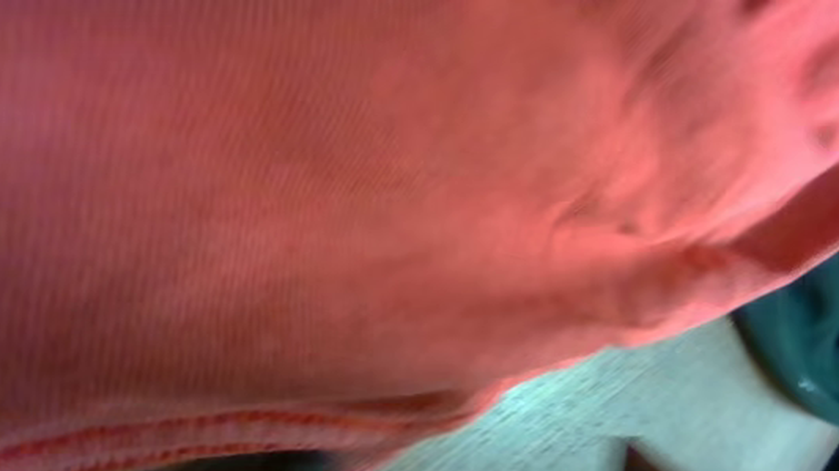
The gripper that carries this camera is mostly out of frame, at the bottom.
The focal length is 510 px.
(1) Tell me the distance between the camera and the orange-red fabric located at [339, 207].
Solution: 71 mm from the camera.
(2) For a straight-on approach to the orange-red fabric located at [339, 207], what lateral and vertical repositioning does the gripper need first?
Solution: Shift 18 mm to the left and 51 mm up.
